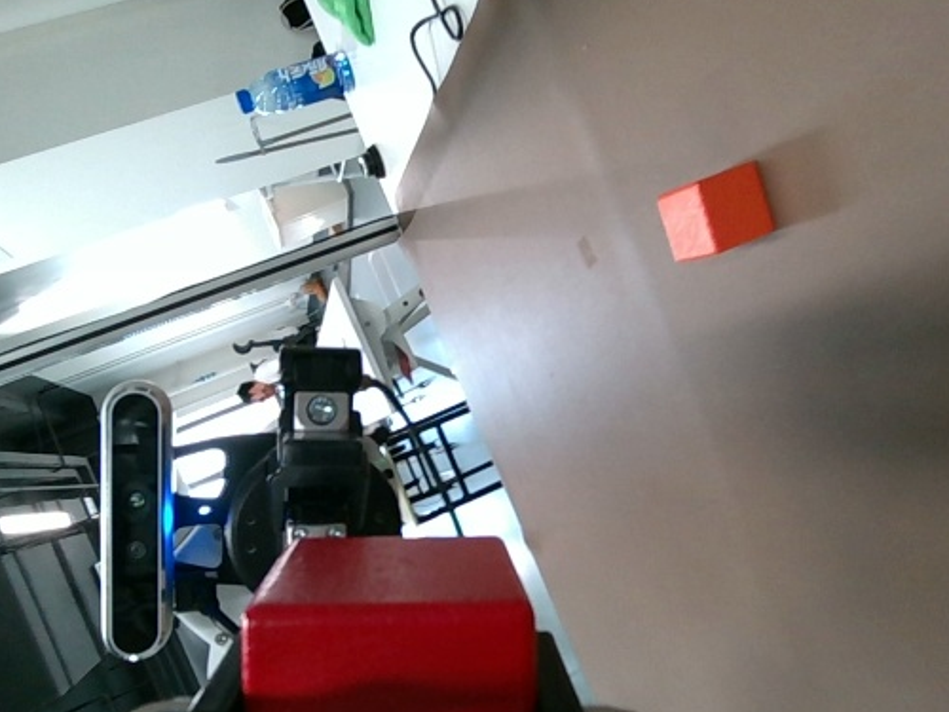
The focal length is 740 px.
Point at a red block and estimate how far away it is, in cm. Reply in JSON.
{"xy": [391, 646], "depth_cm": 13.1}
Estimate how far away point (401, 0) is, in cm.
94.6
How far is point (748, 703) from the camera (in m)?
0.790
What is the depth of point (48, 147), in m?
2.242
